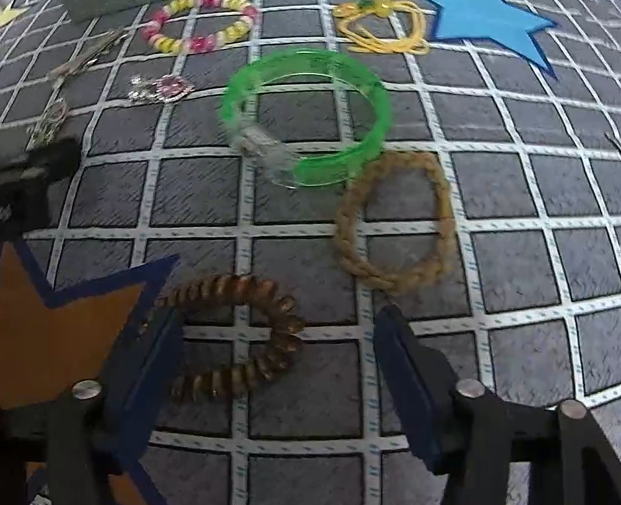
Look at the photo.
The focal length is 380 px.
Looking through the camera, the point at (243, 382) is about 12.0 centimetres away.
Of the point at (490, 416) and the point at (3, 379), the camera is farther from the point at (3, 379).
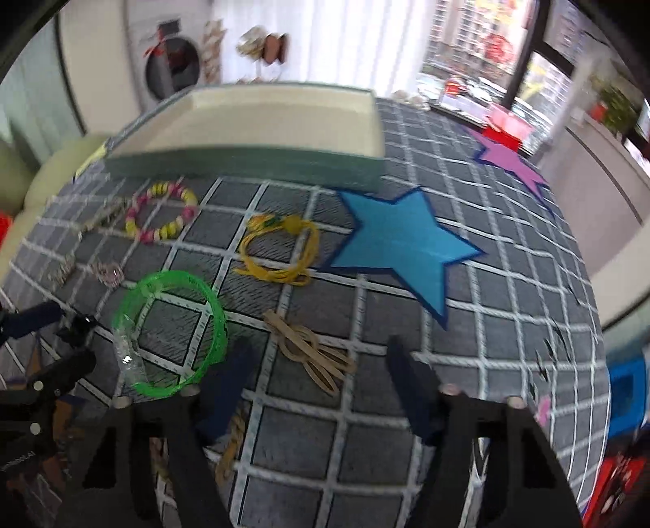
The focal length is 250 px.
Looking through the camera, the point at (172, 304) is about 13.5 centimetres away.
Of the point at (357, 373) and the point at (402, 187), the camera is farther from the point at (402, 187).
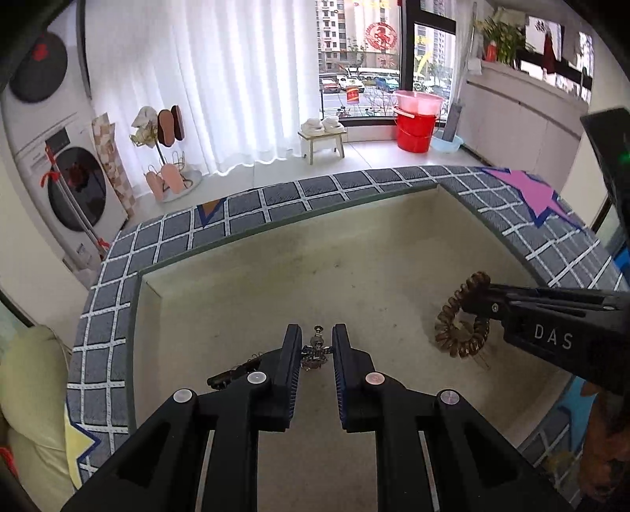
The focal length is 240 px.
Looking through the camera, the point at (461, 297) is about 13.8 centimetres away.
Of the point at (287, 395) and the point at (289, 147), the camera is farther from the point at (289, 147).
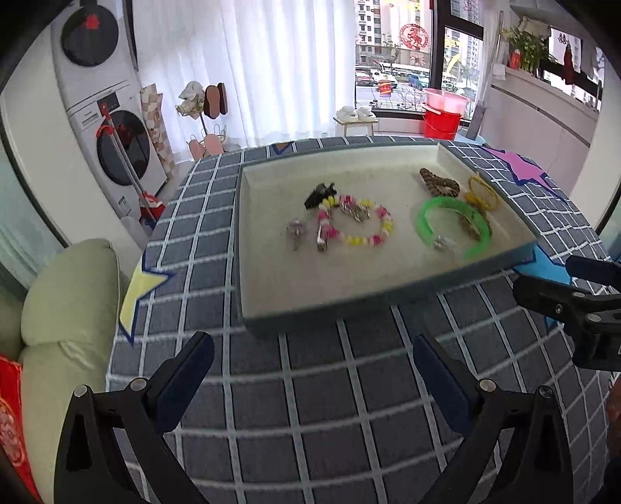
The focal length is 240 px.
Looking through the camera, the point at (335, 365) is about 15.0 centimetres away.
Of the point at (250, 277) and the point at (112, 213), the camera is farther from the point at (112, 213).
